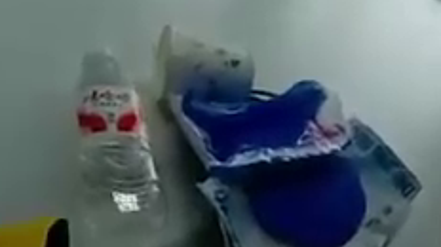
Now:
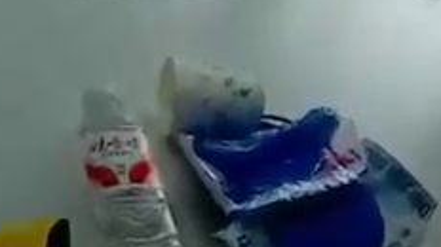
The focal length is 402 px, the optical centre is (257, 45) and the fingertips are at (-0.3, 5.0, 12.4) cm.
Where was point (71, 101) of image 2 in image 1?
[71, 64]
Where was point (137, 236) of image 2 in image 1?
[120, 178]
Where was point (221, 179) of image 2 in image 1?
[205, 137]
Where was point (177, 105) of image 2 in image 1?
[170, 69]
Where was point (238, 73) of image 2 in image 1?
[230, 45]
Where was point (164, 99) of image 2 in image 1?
[159, 64]
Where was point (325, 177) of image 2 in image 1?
[308, 146]
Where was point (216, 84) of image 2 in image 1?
[208, 52]
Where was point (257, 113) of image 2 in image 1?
[246, 85]
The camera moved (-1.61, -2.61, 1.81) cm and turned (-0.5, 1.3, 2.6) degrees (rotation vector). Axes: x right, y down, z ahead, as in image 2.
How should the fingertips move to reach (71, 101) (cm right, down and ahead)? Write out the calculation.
Match in image 1: (71, 64)
Lens distortion: noticeable, but triangulation still works here
Without the rotation = (71, 64) rotated by (0.5, -1.3, -2.6) degrees = (61, 69)
Disparity in y = 69 - 101 = -32 px
Pixels from centre = 69 - 45 = 24 px
Depth = (focal length * move down - pixels from centre * move ahead) / disparity = (402 * (-2.61) - 24 * 1.81) / (-32) = (-1049.22 - 43.44) / (-32) = -1092.66 / (-32) = 34.1 cm
Right of the camera ~ -17.3 cm
Down from the camera ~ 5.2 cm
From the fingertips = (right, down, depth) - fingertips = (-17.3, 5.2, 34.1) - (-0.3, 5.0, 12.4) = (-17.0, 0.2, 21.7) cm
Between the fingers? no
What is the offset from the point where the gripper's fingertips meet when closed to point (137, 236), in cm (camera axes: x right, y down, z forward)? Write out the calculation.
Match in image 1: (120, 178)
Lens distortion: too large to triangulate
Estimated depth ~ 20.1 cm
Right of the camera ~ -6.8 cm
Down from the camera ~ 10.8 cm
From the fingertips = (right, down, depth) - fingertips = (-6.8, 10.8, 20.1) - (-0.3, 5.0, 12.4) = (-6.5, 5.8, 7.7) cm
Between the fingers? no
